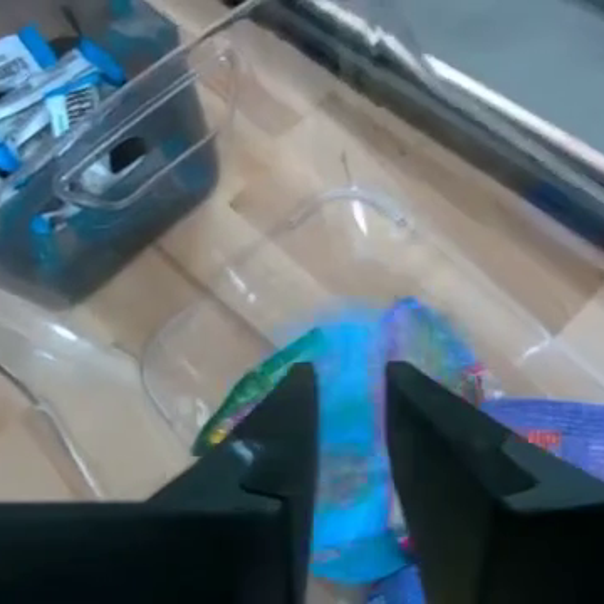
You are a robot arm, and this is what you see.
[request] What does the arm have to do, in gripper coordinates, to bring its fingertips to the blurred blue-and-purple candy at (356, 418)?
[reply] right by 0.006 m / down by 0.060 m / forward by 0.082 m
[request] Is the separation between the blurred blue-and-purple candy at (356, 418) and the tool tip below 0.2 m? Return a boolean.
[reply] true
